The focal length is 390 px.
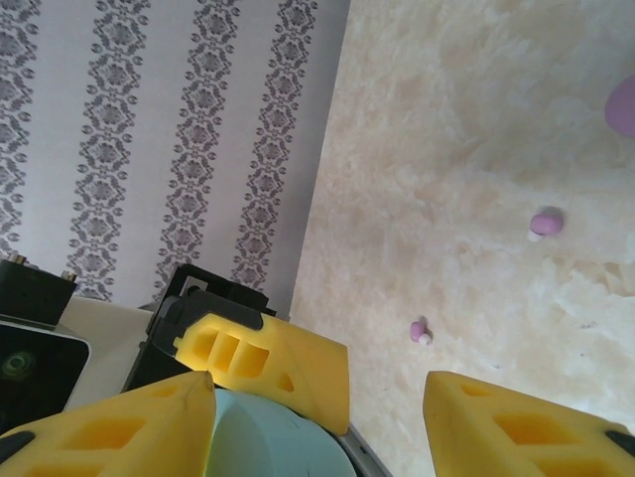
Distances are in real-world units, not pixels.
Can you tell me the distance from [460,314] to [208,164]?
499 millimetres

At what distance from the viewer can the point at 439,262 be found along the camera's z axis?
0.405m

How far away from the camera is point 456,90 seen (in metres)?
0.409

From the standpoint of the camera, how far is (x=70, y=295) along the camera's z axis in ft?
0.457

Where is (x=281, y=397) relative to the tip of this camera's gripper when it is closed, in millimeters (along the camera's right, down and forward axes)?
(-10, 6, 12)

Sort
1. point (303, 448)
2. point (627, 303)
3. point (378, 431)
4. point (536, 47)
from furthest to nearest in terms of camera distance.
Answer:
point (378, 431) > point (536, 47) > point (627, 303) > point (303, 448)

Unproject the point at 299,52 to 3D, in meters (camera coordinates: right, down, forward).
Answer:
(-0.034, -0.347, 0.708)

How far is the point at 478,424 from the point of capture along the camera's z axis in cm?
6.5

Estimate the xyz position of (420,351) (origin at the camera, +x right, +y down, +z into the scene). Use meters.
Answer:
(0.109, 0.115, 0.414)

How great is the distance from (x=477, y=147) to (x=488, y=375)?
0.210 m

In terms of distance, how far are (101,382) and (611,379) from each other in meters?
0.297

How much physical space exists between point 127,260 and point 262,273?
243 mm

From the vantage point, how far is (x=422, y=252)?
428 mm

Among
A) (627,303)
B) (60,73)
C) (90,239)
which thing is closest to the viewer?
(627,303)

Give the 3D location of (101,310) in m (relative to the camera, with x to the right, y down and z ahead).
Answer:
(-0.087, 0.027, 0.156)

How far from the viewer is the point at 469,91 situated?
393 mm

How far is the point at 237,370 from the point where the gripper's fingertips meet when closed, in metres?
0.036

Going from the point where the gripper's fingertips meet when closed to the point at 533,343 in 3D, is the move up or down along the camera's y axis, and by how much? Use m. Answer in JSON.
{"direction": "down", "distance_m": 0.043}

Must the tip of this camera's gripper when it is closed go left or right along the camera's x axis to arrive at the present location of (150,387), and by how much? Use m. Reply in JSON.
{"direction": "left", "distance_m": 0.036}

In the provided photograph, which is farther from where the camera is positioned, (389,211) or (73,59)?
(73,59)

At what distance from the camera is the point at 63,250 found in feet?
2.032

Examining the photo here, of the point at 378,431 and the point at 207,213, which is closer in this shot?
the point at 378,431

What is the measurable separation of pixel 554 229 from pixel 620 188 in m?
0.049

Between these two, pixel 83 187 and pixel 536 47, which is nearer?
pixel 536 47

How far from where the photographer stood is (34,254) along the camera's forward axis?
0.603m

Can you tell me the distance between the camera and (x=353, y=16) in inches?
25.25

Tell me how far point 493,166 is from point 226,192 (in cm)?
48.1
